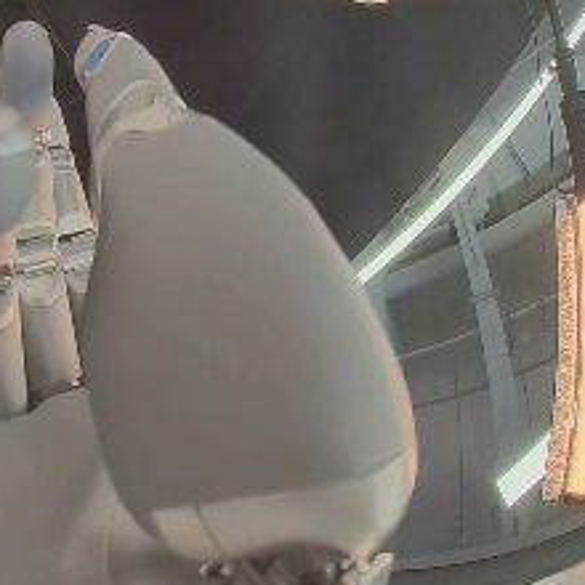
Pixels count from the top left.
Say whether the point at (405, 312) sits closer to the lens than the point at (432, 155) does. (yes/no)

no

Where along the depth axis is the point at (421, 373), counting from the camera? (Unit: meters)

2.64 m

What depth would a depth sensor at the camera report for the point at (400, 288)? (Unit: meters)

2.85 m

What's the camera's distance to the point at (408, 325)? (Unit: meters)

2.77 m

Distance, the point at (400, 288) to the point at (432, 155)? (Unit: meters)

1.78 m

